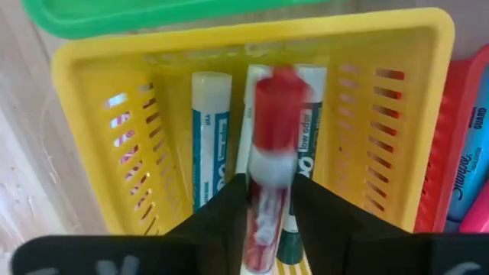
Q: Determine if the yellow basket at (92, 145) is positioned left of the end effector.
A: Yep.
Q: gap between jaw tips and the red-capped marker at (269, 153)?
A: 2.8cm.
